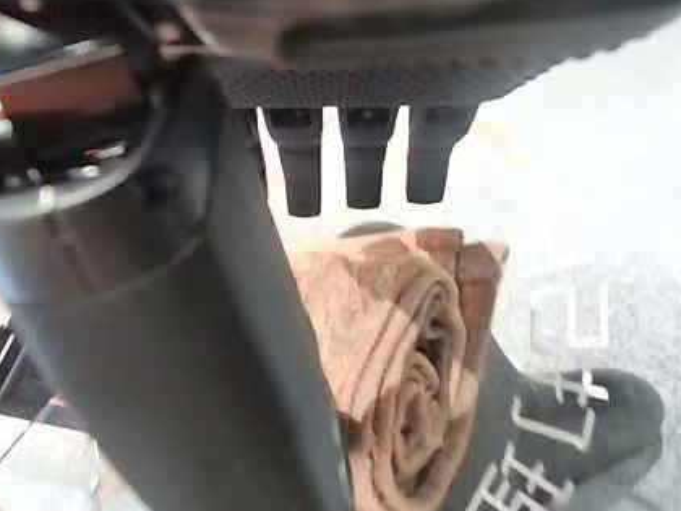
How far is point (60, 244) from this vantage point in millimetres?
52

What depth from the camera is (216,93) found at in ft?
0.206

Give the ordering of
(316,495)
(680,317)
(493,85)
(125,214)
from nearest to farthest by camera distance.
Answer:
(125,214) → (493,85) → (316,495) → (680,317)

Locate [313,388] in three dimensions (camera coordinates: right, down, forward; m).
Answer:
(-0.005, 0.025, 0.092)

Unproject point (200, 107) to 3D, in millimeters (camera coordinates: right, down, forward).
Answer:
(-17, -18, 59)

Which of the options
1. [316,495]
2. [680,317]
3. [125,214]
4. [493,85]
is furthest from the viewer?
[680,317]

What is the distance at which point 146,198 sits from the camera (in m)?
0.053

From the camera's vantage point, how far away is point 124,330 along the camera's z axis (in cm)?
6.0

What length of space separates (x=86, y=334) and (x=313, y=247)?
0.331ft

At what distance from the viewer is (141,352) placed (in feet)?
0.208

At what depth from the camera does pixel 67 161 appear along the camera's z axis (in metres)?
0.058

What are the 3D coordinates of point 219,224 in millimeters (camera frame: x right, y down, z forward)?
(-15, -4, 61)

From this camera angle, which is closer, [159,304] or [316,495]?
[159,304]

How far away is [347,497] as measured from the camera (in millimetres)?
116

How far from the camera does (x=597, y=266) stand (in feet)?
1.826

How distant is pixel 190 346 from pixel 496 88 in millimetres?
59

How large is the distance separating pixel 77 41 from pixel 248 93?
0.025 metres

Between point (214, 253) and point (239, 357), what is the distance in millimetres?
18

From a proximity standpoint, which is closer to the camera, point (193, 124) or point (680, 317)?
point (193, 124)

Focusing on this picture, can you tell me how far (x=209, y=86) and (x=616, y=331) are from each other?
549 millimetres

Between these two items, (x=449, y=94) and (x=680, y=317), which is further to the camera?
(x=680, y=317)

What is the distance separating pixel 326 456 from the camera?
99mm
